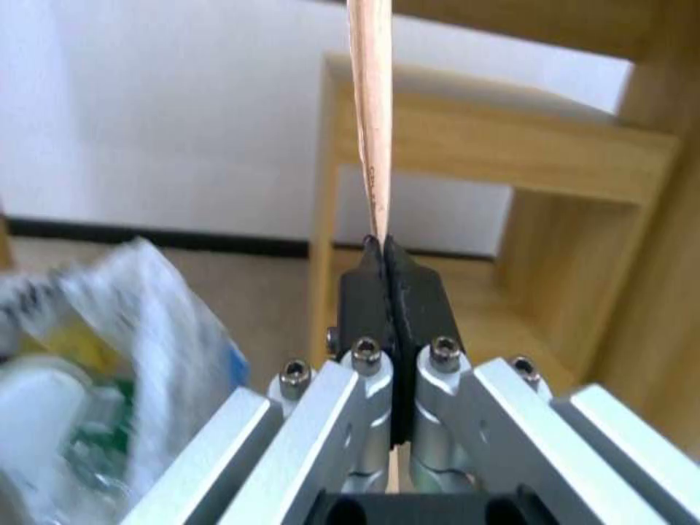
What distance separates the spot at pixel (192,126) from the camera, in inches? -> Approximately 39.5 in.
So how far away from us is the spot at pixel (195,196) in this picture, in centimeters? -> Approximately 107.5 cm.
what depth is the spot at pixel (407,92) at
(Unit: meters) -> Approximately 0.547 m.
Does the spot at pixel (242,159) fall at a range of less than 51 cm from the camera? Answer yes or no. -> No.
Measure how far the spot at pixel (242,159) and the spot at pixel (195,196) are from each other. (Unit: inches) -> Approximately 6.9 in.
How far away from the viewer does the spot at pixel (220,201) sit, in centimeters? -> Approximately 108.7 cm.
